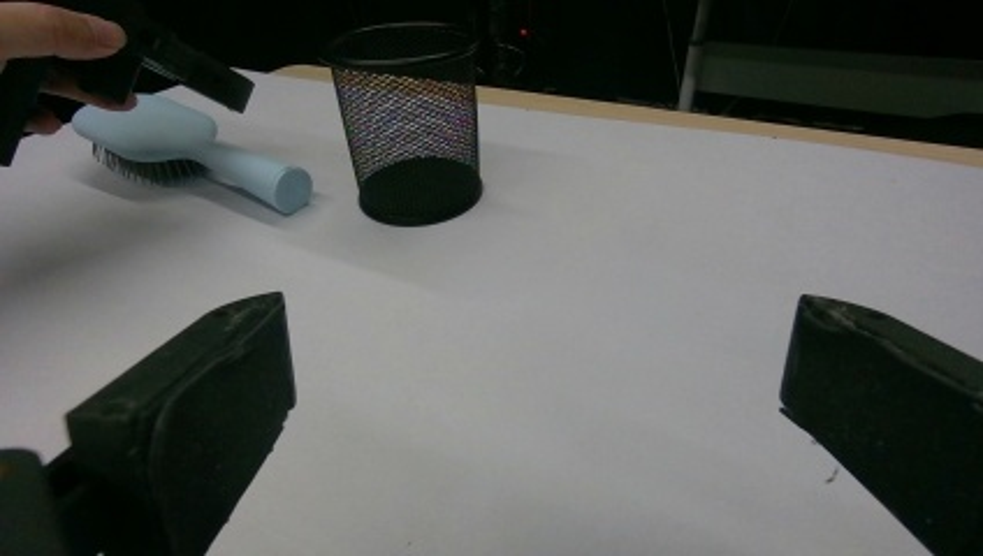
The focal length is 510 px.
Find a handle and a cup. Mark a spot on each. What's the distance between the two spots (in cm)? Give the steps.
Handle: at (267, 179), depth ≈ 31.6 cm
Cup: at (399, 63), depth ≈ 24.9 cm
Difference across the image ≈ 10.5 cm
Depth difference = 31.6 - 24.9 = 6.7 cm
Straight-line distance = √(difference across the image² + depth difference²) = √(10.5² + 6.7²) = 12.5 cm
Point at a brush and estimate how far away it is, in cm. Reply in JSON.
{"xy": [154, 144], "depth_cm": 35.0}
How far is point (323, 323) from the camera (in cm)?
24.6
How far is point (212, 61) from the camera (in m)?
0.317
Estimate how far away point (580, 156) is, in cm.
37.3
